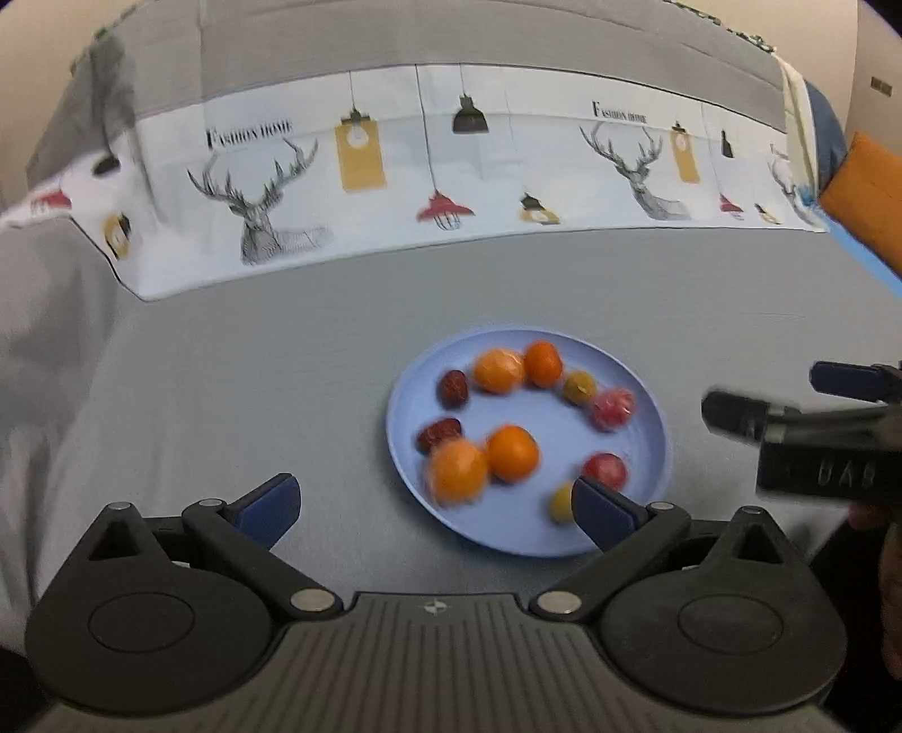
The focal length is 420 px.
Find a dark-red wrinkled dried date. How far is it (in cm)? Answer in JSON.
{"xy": [449, 428], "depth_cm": 28.4}
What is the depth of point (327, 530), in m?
0.247
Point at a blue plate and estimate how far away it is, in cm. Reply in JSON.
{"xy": [508, 520], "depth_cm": 24.8}
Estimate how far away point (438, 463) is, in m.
0.247
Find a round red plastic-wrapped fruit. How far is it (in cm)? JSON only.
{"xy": [612, 408], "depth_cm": 28.9}
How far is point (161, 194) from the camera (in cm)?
47.0
